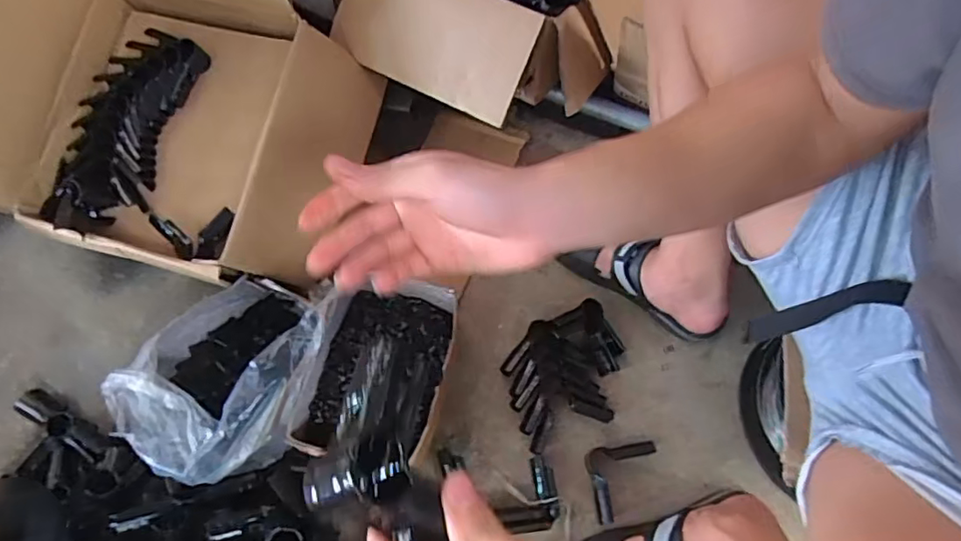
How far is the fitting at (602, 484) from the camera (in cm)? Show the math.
Edge pixels: (610, 446), (610, 524)
Actual span ≈ 9.1 cm
Span in pixels = 524 − 446 = 78 px
Focal length ≈ 570 px
Depth = focal length × actual span ÷ span in pixels = 570 × 9.1 ÷ 78 = 66.5 cm
